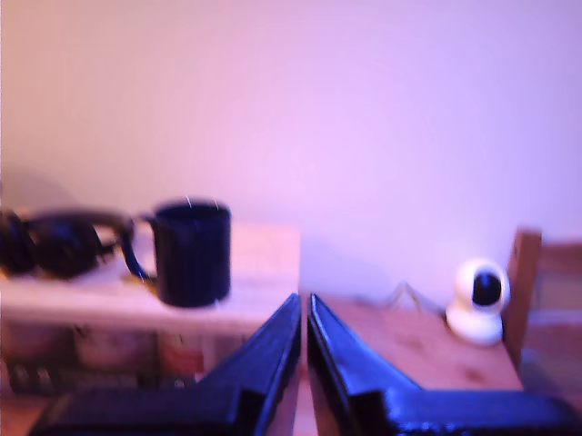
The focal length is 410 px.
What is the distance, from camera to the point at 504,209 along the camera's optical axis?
65.5 centimetres

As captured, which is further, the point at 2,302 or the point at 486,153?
the point at 486,153

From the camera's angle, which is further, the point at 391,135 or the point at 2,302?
the point at 391,135

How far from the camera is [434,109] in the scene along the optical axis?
621 millimetres

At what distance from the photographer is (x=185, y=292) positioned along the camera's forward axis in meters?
0.438

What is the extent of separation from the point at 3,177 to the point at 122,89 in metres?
0.318

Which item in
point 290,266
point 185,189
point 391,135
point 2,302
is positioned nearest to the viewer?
point 2,302

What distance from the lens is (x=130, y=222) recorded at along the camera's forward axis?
57.2 centimetres

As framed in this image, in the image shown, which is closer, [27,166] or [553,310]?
[553,310]

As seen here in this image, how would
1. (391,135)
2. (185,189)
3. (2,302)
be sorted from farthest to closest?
(185,189) > (391,135) > (2,302)

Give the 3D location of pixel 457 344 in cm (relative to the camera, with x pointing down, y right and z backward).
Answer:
(20.5, 26.0, -66.9)

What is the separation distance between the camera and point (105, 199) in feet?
2.572

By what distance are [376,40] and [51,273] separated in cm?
53.0

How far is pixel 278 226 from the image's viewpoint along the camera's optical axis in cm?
74.2

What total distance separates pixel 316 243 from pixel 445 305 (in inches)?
9.90

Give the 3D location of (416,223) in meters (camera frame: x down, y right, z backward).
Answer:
(0.010, 0.201, -0.690)

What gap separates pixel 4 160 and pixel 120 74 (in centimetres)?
30.6

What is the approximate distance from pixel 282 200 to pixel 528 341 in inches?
17.50

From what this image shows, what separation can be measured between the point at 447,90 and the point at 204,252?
428 millimetres

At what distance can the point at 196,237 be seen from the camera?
418 millimetres

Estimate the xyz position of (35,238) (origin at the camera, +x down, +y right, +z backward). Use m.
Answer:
(0.024, -0.300, -0.480)

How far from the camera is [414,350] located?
64.8cm

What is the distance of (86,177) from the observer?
2.531ft
